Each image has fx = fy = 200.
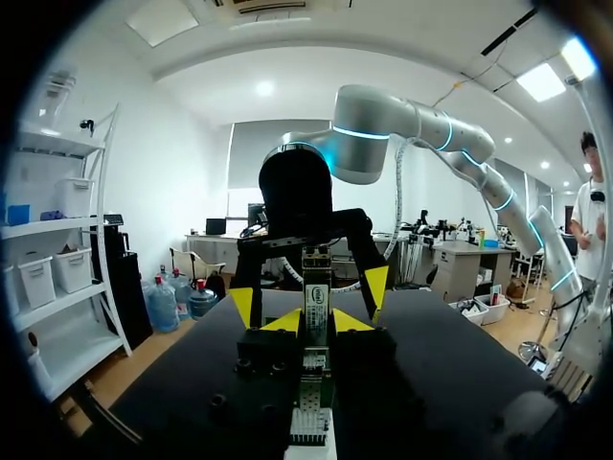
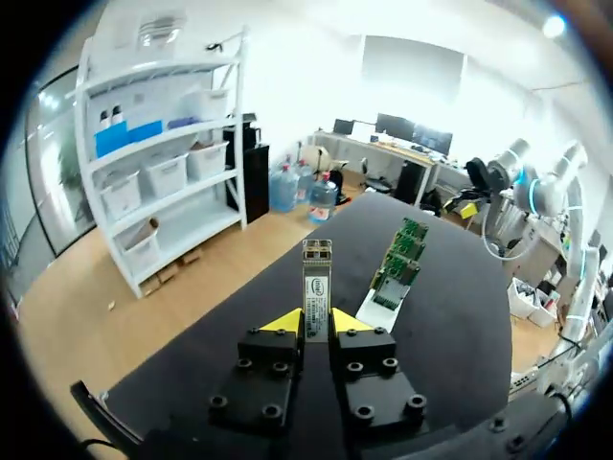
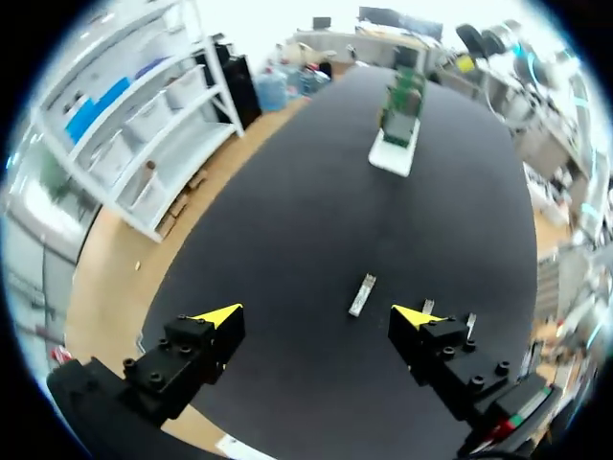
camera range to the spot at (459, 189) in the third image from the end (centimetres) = 267
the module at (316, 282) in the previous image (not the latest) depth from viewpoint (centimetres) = 11
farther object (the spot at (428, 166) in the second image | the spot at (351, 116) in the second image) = spot at (351, 116) in the second image
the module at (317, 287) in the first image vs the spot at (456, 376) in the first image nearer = module at (317, 287) in the first image
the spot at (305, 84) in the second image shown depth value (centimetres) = 211
